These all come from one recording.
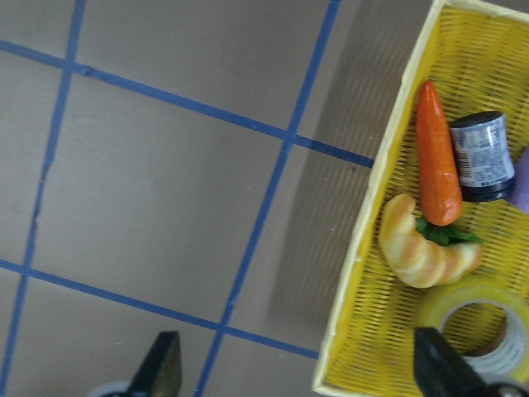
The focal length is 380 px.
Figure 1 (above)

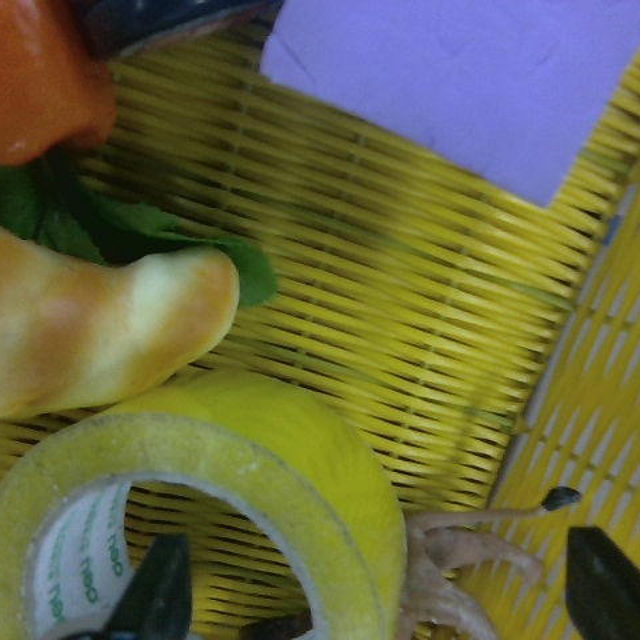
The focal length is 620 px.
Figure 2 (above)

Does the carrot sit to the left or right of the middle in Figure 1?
right

